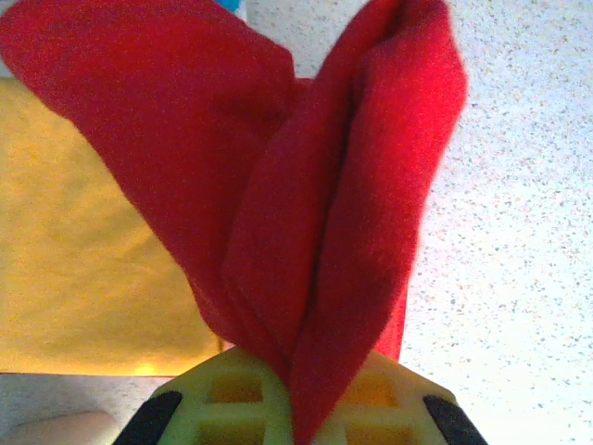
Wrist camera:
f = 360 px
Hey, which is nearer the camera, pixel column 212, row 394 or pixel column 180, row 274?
pixel column 212, row 394
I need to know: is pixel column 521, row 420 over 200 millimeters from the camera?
yep
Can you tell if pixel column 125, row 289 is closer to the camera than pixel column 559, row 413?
yep
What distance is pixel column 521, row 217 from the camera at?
329 millimeters
